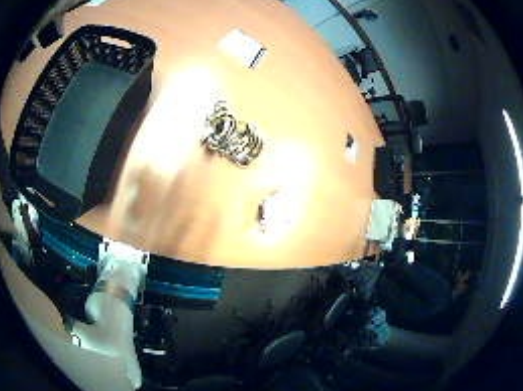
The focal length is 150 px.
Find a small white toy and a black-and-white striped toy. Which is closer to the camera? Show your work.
Small white toy: pixel (273, 214), depth ~ 41.5 cm
Black-and-white striped toy: pixel (233, 134), depth ~ 34.2 cm
Compare the depths: 34.2 < 41.5
Closer: black-and-white striped toy
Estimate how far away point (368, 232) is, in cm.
98.6
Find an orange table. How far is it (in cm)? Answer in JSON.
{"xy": [162, 178], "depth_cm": 32.1}
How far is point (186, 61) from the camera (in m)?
0.337
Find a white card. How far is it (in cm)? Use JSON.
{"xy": [243, 49], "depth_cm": 43.7}
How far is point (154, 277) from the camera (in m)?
0.317
